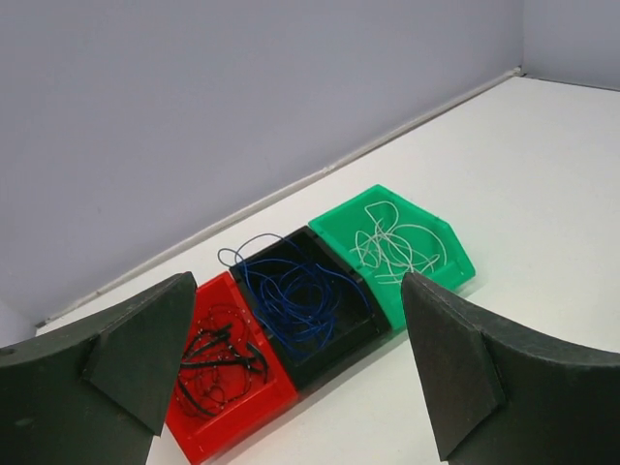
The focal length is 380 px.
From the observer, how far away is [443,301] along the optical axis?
0.107m

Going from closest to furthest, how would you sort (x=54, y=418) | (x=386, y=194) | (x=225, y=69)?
1. (x=54, y=418)
2. (x=386, y=194)
3. (x=225, y=69)

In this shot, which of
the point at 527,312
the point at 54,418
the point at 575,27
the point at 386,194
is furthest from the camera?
the point at 575,27

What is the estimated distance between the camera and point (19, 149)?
0.545m

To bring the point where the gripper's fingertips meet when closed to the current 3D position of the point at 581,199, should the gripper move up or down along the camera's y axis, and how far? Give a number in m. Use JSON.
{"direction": "up", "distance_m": 0.067}

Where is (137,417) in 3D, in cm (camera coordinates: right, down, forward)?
(-4.7, 4.8, 10.0)

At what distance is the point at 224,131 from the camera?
0.672 metres

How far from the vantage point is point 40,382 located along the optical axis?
0.213ft

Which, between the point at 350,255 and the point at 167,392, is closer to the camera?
the point at 167,392

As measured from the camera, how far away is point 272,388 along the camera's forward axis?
37.1cm

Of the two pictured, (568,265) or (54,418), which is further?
(568,265)

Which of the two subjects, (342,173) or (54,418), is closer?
(54,418)

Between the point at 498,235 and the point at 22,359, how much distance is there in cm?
51.2

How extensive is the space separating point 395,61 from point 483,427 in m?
0.796

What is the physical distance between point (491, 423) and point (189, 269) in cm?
59.0

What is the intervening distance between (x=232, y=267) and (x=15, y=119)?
0.384m

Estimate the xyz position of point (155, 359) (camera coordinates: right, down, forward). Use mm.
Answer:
(-46, 36, 111)

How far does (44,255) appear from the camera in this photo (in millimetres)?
635

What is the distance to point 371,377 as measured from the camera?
1.287ft

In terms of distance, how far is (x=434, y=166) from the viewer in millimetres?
642

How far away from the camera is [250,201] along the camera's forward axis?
76.2 cm

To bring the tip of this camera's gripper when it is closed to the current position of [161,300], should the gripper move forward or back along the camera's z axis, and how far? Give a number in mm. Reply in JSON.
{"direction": "back", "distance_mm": 33}

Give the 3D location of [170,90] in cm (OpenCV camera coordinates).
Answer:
(-22.7, -23.4, 59.8)

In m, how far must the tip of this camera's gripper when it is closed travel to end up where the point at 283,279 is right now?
0.352

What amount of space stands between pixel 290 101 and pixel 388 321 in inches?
18.41

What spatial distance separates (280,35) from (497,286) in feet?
1.698

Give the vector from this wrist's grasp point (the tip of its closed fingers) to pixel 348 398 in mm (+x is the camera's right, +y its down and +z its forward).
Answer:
(42, 146, 232)
